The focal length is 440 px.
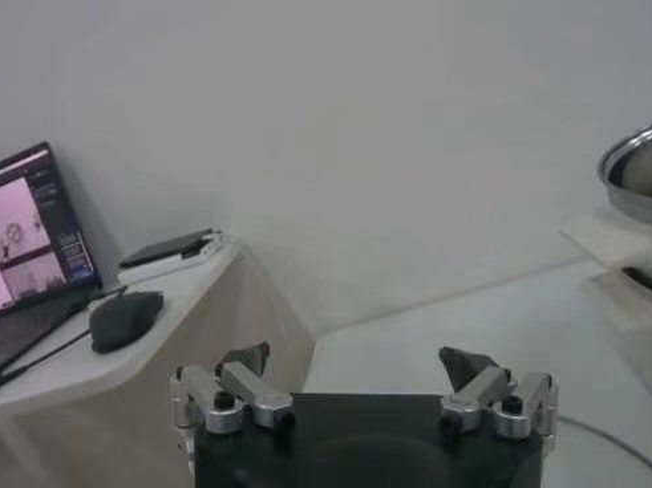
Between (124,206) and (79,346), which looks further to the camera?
(124,206)

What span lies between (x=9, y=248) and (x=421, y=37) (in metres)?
0.736

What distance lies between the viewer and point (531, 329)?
54.6cm

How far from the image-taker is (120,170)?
0.720m

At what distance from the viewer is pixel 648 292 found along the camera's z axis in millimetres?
313

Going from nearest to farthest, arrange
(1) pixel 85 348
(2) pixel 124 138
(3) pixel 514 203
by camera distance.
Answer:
(1) pixel 85 348 < (3) pixel 514 203 < (2) pixel 124 138

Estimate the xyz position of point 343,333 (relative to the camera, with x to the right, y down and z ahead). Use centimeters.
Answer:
(2.9, 14.8, 72.3)

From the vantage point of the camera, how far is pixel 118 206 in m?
0.743

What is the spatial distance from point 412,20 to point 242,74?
24.9cm

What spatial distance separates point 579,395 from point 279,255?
46.4 cm

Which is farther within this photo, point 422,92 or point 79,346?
point 422,92

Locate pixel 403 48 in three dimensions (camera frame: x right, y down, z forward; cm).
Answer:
(10.5, -26.5, 58.8)

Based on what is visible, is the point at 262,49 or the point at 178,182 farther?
the point at 178,182

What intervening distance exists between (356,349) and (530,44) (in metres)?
0.487

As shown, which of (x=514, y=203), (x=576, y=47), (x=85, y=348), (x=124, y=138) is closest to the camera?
(x=85, y=348)

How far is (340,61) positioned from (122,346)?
453 millimetres

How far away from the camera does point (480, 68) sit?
0.580 meters

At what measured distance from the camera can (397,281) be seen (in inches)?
27.60

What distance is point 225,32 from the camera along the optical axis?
622 millimetres

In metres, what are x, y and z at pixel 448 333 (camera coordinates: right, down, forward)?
(0.172, 0.126, 0.608)

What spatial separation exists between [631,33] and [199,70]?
0.582 m

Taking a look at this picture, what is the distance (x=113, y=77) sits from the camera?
0.671 m

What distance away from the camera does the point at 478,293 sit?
66.5 centimetres
